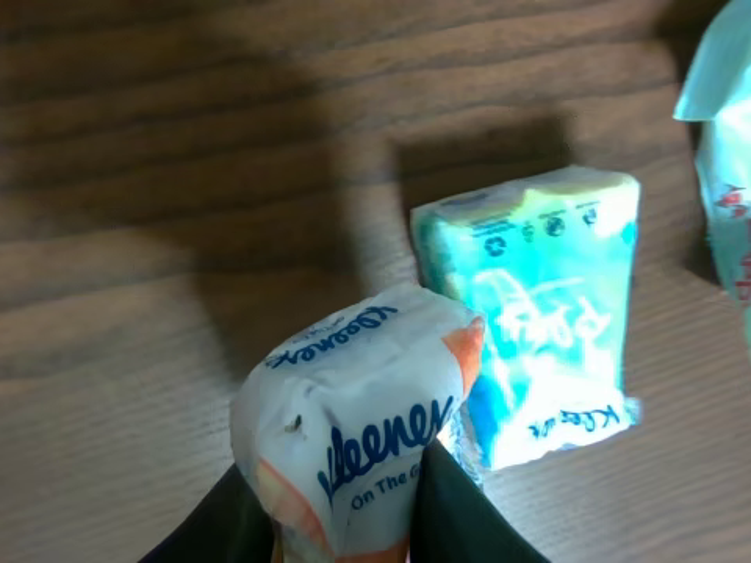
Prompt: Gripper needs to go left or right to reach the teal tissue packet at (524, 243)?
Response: Relative to my fingers, the teal tissue packet at (524, 243) is on my right.

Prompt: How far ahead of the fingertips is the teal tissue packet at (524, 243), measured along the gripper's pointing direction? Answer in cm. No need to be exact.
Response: In the gripper's forward direction, the gap from the tips to the teal tissue packet at (524, 243) measures 4 cm.

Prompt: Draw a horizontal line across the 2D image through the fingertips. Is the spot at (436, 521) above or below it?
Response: In the 2D image, the spot at (436, 521) is below the fingertips.

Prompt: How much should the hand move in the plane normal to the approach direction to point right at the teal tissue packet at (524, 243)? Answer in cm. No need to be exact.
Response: The alignment correction needed for the teal tissue packet at (524, 243) in the end effector's frame is 4 cm to the right and 3 cm up.

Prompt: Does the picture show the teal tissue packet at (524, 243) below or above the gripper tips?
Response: In the picture, the teal tissue packet at (524, 243) is above the gripper tips.

